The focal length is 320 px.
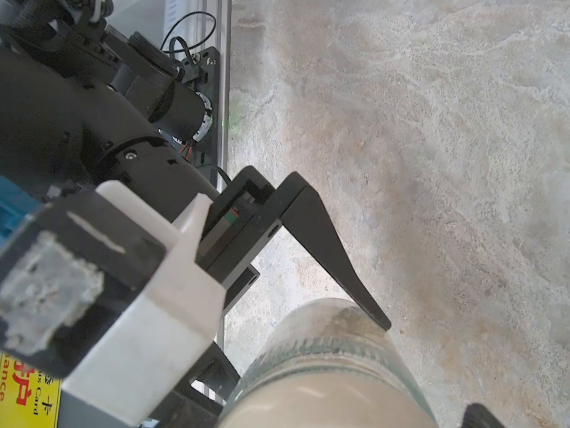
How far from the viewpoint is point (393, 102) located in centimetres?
34.4

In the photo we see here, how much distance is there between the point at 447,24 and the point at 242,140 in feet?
0.889

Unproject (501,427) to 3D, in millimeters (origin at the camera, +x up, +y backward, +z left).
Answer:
(-50, -72, -55)

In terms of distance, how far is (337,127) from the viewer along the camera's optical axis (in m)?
0.374

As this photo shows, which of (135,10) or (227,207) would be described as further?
(135,10)

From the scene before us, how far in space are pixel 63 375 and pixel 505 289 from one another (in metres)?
0.296

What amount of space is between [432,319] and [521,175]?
0.474ft

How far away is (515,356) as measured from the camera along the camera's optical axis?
0.238 meters

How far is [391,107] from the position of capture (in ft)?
1.129

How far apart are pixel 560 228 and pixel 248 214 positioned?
0.259 meters

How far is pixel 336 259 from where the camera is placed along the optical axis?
0.500 feet

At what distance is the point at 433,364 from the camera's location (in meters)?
0.269

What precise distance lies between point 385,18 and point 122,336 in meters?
0.407

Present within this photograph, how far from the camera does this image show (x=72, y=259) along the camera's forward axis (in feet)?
0.237

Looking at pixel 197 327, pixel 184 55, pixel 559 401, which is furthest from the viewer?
pixel 184 55

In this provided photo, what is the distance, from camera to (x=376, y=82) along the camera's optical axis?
0.359m

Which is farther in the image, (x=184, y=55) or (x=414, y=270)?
(x=184, y=55)

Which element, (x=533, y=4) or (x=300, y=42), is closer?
(x=533, y=4)

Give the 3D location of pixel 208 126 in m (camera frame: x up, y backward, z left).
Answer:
(0.109, -0.465, 0.100)

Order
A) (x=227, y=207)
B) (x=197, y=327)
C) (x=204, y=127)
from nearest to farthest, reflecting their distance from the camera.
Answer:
1. (x=197, y=327)
2. (x=227, y=207)
3. (x=204, y=127)

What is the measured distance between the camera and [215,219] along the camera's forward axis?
157 mm

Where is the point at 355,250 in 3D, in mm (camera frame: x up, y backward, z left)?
(-37, -331, -75)

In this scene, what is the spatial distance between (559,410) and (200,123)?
18.82 inches
